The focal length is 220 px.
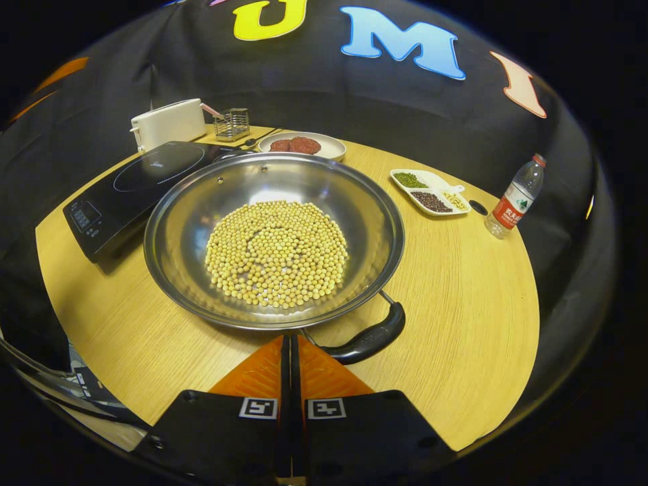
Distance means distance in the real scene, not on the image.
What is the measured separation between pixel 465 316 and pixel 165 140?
76.8 cm

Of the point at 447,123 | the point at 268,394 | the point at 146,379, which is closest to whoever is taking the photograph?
the point at 268,394

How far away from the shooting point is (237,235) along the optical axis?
0.825 feet

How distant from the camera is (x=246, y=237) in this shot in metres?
0.252

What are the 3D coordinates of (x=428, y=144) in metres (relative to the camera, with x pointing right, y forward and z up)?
(0.333, 0.542, 0.337)

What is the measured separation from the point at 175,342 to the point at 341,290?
18.2cm

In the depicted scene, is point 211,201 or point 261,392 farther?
point 211,201

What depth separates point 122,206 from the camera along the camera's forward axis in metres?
0.212

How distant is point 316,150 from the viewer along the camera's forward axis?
49.5 cm

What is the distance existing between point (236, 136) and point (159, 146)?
0.229m

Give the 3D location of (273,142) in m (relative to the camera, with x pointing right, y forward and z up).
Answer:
(-0.120, 0.485, 0.290)

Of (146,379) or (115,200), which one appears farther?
(115,200)

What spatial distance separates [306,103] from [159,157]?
1.636 ft

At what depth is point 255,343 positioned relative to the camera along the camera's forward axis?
0.578ft

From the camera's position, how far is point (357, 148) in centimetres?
58.9

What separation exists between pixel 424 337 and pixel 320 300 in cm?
12.9

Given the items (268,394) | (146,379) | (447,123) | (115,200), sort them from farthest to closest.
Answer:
(447,123) > (115,200) > (146,379) > (268,394)

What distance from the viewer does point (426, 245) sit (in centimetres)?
31.4

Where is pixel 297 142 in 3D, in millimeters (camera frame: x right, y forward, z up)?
(-57, 480, 281)

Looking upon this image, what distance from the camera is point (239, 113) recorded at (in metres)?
0.504

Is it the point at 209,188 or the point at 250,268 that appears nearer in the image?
the point at 250,268

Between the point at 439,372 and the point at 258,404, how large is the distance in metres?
0.208

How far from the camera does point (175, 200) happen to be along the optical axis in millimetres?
208
